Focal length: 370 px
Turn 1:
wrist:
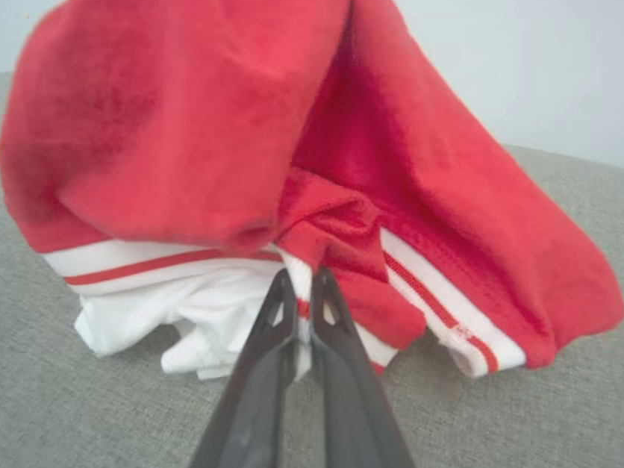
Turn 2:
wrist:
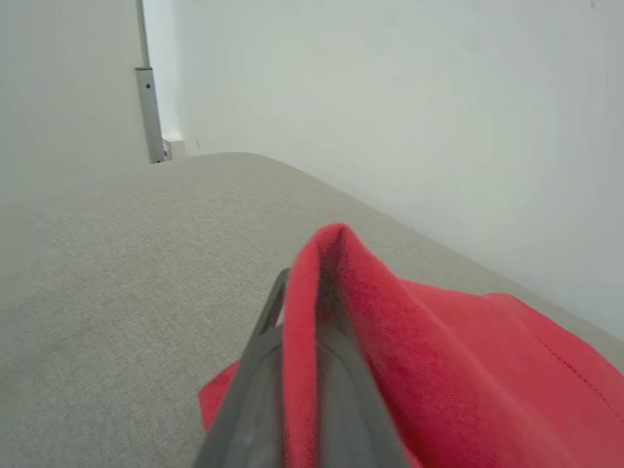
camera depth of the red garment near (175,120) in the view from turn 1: 10.0 cm.
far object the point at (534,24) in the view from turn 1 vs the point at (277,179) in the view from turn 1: The point at (534,24) in the view from turn 1.
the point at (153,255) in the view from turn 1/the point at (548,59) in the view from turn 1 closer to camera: The point at (153,255) in the view from turn 1.
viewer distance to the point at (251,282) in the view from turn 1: 12.7 cm.
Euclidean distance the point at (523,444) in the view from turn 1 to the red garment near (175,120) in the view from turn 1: 15.3 cm.
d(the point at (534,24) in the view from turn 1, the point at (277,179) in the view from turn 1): 42.3 cm.
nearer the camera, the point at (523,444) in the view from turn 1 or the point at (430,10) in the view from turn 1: The point at (523,444) in the view from turn 1.
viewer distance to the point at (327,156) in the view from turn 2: 73.9 cm.
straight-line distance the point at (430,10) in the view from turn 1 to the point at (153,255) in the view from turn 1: 43.1 cm.
